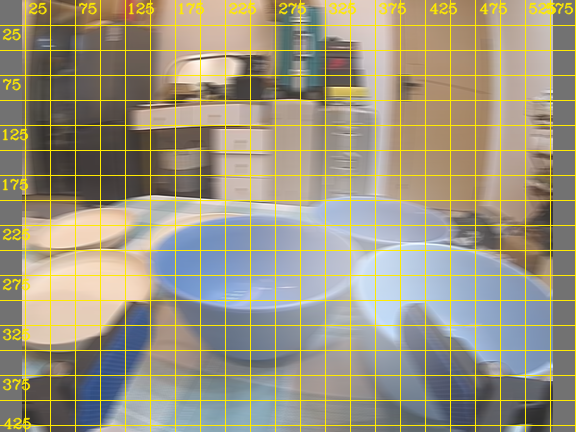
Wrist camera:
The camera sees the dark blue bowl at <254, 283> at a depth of 0.35 metres.
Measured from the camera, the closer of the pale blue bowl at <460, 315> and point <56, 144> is the pale blue bowl at <460, 315>.
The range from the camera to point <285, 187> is 2.19 metres.
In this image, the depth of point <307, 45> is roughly 1.90 metres.
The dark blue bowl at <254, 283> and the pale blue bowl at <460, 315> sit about 0.23 metres from each other.
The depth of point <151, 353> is 0.24 metres.
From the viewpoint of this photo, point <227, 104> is 2.04 metres away.
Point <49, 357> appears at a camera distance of 0.20 metres.
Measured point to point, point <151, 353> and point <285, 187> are 1.98 metres apart.
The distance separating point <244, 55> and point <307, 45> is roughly 0.68 metres.
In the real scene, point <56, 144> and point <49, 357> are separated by 3.12 metres, point to point.
